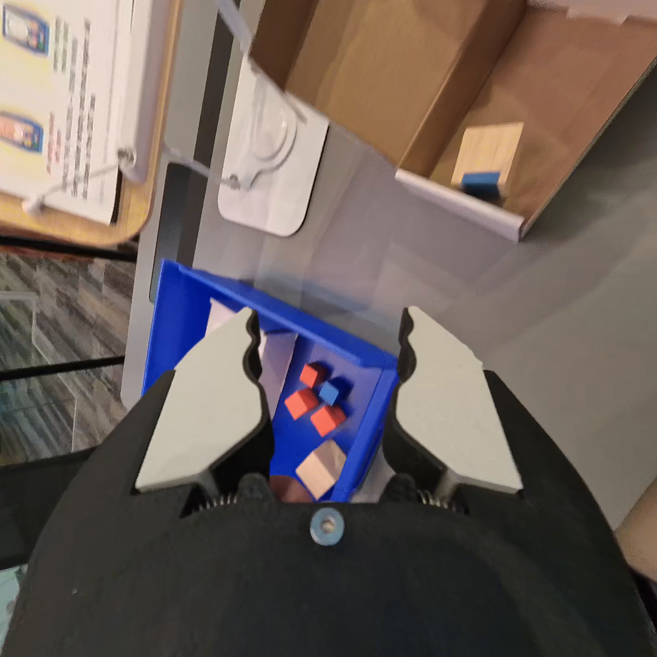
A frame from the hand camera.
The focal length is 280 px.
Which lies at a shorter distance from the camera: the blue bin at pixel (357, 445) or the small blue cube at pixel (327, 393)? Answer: the blue bin
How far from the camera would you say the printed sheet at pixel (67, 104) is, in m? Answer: 0.207 meters
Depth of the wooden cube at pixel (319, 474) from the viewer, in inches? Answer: 12.0 inches
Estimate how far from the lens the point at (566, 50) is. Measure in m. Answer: 0.209 meters
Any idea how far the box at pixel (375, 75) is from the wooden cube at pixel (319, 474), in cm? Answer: 36.0 centimeters
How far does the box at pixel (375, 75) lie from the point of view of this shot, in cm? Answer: 20.7 centimeters
